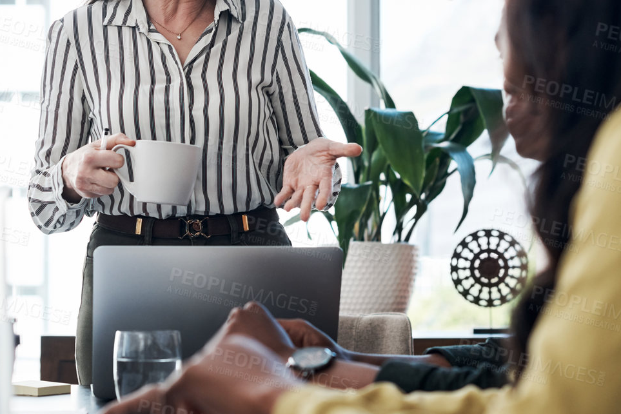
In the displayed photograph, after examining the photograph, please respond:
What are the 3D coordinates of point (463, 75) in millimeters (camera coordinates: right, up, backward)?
(513, 440, -3057)

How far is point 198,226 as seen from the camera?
172 centimetres

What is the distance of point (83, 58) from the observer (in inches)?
71.4

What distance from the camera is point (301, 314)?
49.5 inches

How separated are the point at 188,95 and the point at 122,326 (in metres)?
0.71

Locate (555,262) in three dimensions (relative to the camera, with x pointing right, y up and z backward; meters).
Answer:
(0.22, -0.05, -0.84)

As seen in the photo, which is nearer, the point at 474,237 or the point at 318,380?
the point at 318,380

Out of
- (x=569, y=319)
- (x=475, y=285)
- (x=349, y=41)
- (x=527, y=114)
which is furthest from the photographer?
(x=349, y=41)

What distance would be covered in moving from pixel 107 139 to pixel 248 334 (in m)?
0.59

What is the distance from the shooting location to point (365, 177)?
252 centimetres

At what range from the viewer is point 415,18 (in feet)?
10.0

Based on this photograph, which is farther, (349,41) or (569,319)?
(349,41)

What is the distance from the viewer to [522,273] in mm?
2459

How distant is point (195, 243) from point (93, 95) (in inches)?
14.9

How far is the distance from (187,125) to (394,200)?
862mm

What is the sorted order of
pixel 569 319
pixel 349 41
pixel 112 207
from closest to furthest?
pixel 569 319 < pixel 112 207 < pixel 349 41

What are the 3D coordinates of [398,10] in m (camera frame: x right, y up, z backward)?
(0.30, 0.66, -3.06)

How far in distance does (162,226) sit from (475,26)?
1682 mm

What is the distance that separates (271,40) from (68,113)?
17.6 inches

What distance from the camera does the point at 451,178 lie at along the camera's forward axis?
2.86 m

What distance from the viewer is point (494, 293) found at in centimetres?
243

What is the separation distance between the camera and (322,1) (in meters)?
3.06

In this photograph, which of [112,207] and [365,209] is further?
[365,209]
